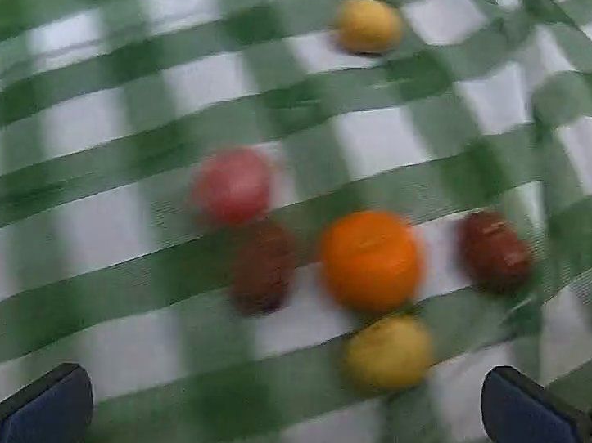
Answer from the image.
Prompt: From the camera's view, to catch the red fruit at (232, 185) before it topples sideways into the orange fruit at (369, 251), put the support on its right or left side?
Response: right

Prompt: To move the view from the orange fruit at (369, 251) over to the red fruit at (232, 185), should the camera pan left or right?
Response: left

